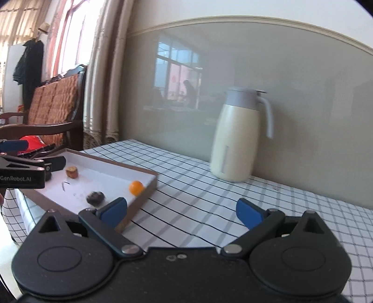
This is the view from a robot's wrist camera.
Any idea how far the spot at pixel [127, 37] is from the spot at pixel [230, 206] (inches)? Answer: About 36.3 in, straight-line.
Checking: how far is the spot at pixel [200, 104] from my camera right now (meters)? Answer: I'd say 0.619 m.
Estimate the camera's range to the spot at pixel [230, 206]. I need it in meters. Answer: Close to 0.377 m.
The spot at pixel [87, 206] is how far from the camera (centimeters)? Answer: About 30.6 cm from the camera.
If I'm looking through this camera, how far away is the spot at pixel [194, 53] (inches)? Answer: About 22.8 in.
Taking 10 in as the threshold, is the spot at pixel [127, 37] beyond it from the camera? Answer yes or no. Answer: Yes.
